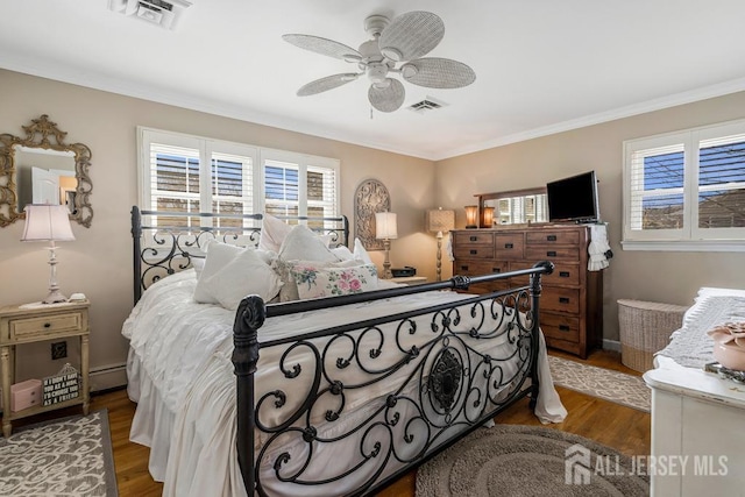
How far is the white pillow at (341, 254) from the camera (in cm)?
302.9
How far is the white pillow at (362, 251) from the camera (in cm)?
322.9
